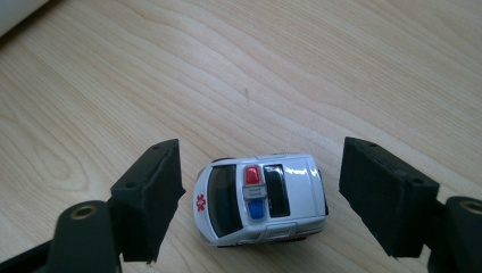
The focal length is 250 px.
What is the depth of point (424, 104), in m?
0.157
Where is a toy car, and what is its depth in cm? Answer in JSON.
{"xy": [259, 201], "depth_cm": 9.5}
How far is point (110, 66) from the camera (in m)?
0.165
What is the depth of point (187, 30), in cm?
17.6
